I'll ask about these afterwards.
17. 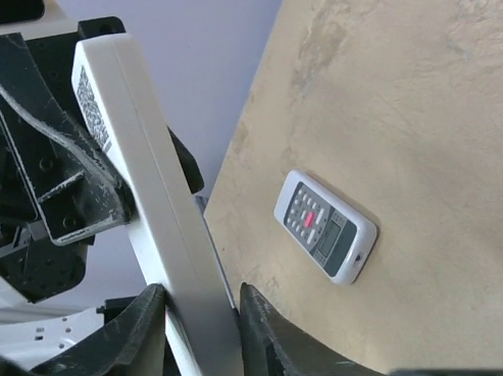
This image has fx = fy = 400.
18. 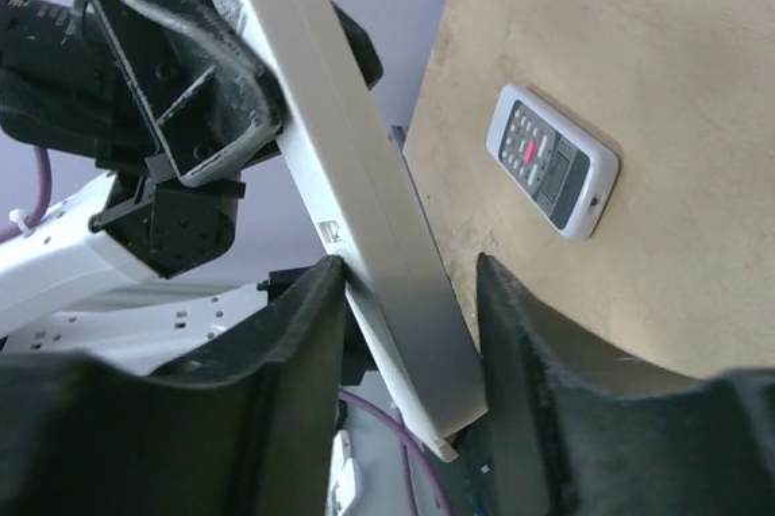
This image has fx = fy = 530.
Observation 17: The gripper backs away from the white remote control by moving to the left.
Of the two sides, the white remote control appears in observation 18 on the right.
